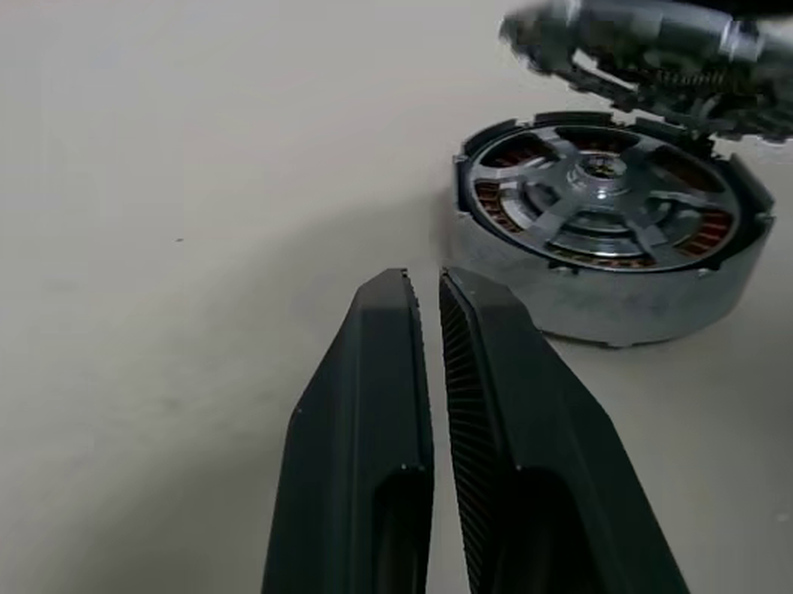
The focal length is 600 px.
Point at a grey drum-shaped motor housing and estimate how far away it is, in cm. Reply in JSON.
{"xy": [619, 309], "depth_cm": 16.6}
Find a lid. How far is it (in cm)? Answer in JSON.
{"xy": [705, 70], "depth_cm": 12.3}
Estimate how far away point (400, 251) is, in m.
0.212
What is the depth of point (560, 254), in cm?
17.6
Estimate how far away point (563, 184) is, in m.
0.189
